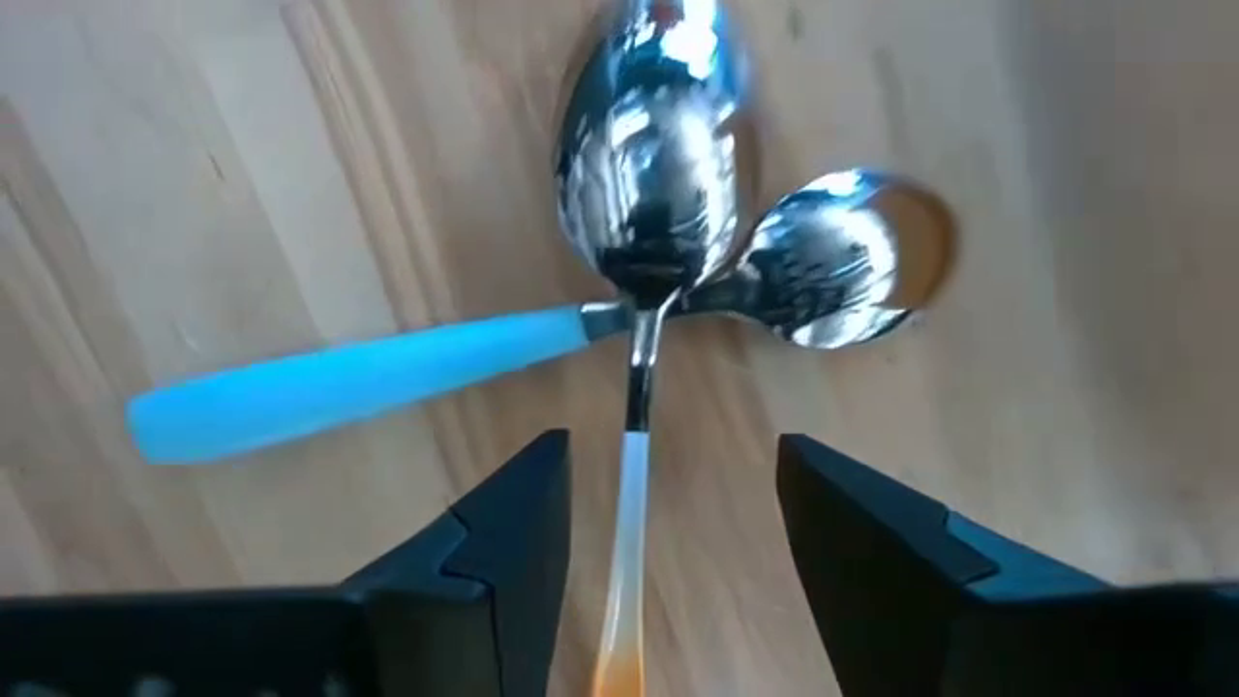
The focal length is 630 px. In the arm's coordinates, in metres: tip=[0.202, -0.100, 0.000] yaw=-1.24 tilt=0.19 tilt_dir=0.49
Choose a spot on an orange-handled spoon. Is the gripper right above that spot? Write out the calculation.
Orange-handled spoon: pixel (634, 455)
Spot straight below the gripper: (687, 433)
Error right in the picture ≈ -0.010 m
Error up in the picture ≈ -0.002 m
Picture right, in the arm's axes = (cos(yaw), sin(yaw)) = (cos(-1.24), sin(-1.24)) = (0.325, -0.946)
Picture up, in the arm's axes = (-sin(yaw), cos(yaw)) = (0.946, 0.325)
Move = error right × picture right + error up × picture up = -0.010 × (0.325, -0.946) + (-0.002) × (0.946, 0.325) = (-0.005, 0.009) m
New position = tip + move = (0.202, -0.100) + (-0.005, 0.009) = (0.197, -0.091) m
Length of the move = √((-0.005)² + 0.009²) = 0.010 m
Lined up (within 0.02 m)? 0.010 < 0.02, so yes
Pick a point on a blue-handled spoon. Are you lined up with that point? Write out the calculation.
Blue-handled spoon: pixel (368, 380)
Spot straight below the gripper: (687, 433)
Error right in the picture ≈ -0.059 m
Error up in the picture ≈ 0.012 m
Picture right, in the arm's axes = (cos(yaw), sin(yaw)) = (cos(-1.24), sin(-1.24)) = (0.325, -0.946)
Picture up, in the arm's axes = (-sin(yaw), cos(yaw)) = (0.946, 0.325)
Move = error right × picture right + error up × picture up = -0.059 × (0.325, -0.946) + 0.012 × (0.946, 0.325) = (-0.008, 0.060) m
New position = tip + move = (0.202, -0.100) + (-0.008, 0.060) = (0.194, -0.040) m
Length of the move = √((-0.008)² + 0.060²) = 0.061 m
Lined up (within 0.02 m)? 0.061 ≥ 0.02, so no
